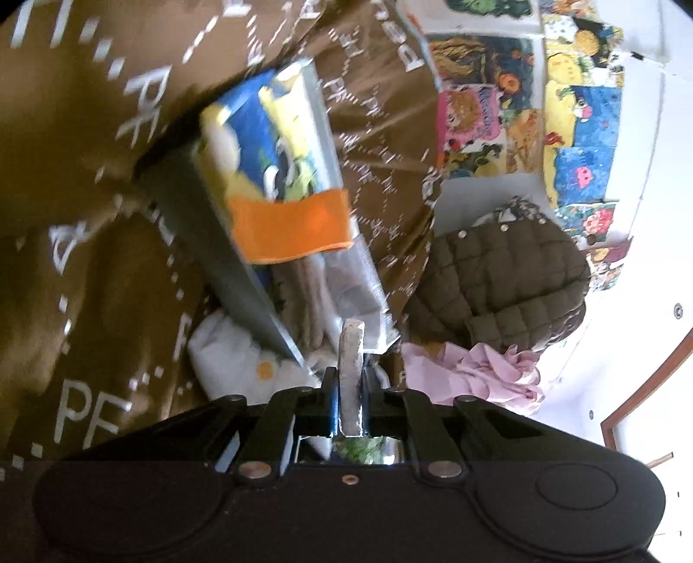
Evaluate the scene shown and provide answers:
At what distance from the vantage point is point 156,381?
4.83 inches

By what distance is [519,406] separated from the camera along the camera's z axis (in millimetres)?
780

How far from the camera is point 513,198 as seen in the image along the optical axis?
1.029m

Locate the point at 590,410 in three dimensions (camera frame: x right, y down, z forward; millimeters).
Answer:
(2237, 1045, 2267)

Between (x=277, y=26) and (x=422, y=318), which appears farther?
(x=422, y=318)

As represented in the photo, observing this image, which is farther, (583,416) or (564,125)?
(583,416)

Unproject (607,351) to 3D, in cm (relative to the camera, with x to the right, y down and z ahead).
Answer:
(199.8, 41.1, 190.5)

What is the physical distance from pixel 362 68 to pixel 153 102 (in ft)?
1.205

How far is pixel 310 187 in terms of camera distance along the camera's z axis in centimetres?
37.0

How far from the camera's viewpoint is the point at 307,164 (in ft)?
1.167

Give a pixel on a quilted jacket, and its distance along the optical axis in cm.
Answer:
[506, 276], 87.5 cm

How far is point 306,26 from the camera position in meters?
0.244

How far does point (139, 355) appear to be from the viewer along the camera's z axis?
11.6 centimetres

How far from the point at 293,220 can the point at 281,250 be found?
0.074 feet

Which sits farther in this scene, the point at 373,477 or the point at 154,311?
the point at 154,311

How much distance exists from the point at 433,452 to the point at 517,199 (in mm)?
1174

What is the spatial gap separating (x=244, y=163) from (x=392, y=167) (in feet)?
1.044

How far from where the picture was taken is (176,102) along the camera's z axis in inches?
3.92
